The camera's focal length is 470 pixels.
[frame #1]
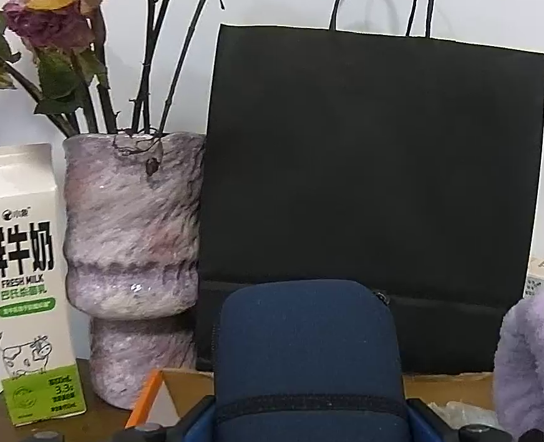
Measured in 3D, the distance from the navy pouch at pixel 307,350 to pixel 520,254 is 249 mm.
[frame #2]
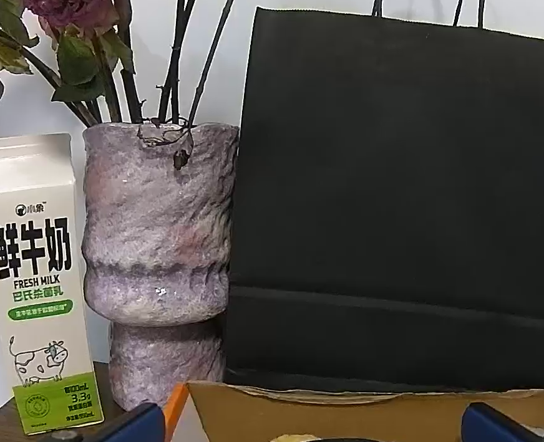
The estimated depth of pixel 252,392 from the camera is 297 mm.
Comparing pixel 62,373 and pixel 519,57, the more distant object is pixel 62,373.
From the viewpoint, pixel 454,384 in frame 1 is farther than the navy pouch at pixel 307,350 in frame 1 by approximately 182 mm.
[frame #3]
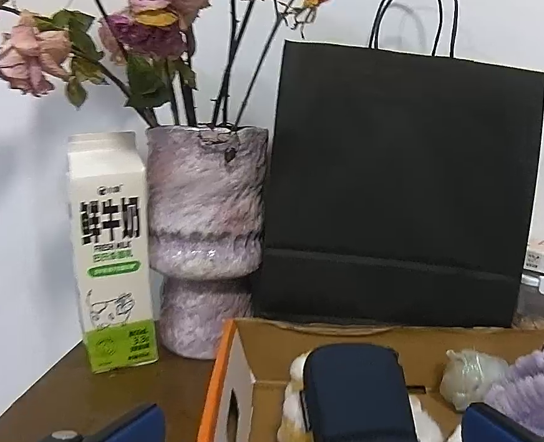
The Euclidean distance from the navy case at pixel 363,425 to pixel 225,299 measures 239 mm.
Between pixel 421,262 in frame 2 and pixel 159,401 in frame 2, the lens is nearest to pixel 421,262 in frame 2.
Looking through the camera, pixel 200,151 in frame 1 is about 368 mm away.
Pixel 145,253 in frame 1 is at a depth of 354 mm.
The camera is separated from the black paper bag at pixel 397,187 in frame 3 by 424 mm.
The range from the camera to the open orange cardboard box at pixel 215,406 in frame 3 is 276 mm.
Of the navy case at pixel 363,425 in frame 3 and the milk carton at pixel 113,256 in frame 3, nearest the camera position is the navy case.
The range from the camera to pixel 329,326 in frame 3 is 418 mm.
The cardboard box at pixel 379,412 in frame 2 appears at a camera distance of 294 mm.
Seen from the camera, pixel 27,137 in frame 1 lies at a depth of 485 mm.
